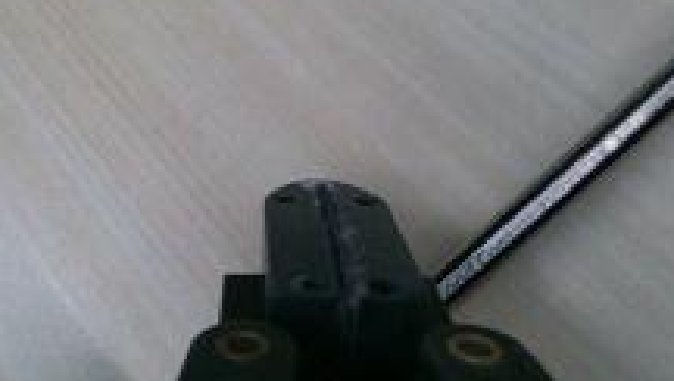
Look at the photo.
### Estimate how far point [578, 4] lies from point [244, 238] in the physical scene.
A: 0.075 meters
B: 0.038 meters
C: 0.148 meters
A

### Give me the depth of point [219, 273].
A: 0.017 meters
B: 0.065 meters
C: 0.125 meters
D: 0.034 meters
C

### Is point [10, 95] at less than 0.18 meters from the camera?
A: No
B: Yes
B

